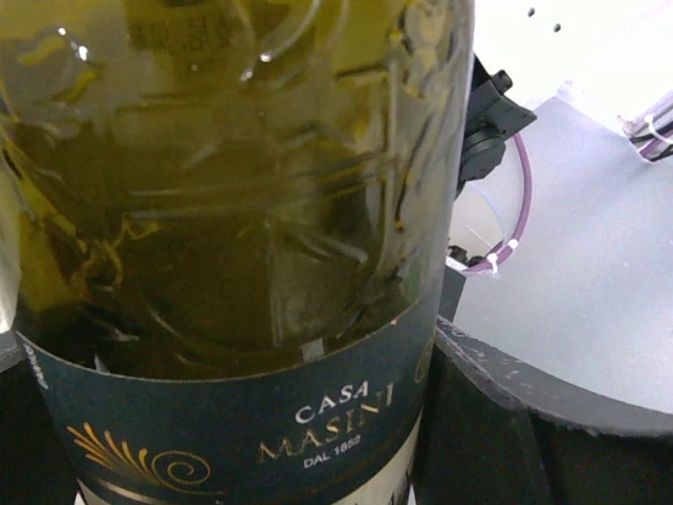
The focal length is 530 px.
Q: What distance lies between the dark label at (244, 429) and the tips of the gripper? (in cm) Number only.
A: 7.7
